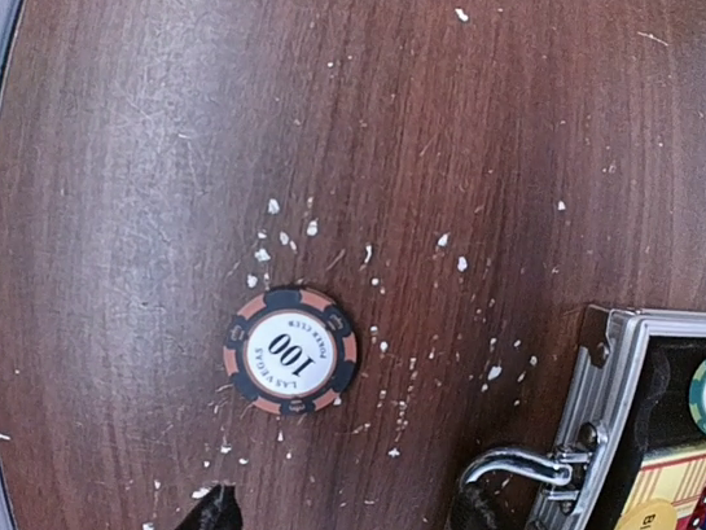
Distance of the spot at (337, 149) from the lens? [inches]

approx. 5.1 in

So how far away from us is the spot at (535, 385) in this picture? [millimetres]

approx. 146 mm

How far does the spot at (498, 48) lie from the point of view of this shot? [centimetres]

approx. 13.0 cm

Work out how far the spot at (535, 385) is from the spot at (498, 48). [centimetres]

approx. 11.8 cm

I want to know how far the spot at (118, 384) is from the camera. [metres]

approx. 0.129 m

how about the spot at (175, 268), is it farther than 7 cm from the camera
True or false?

true

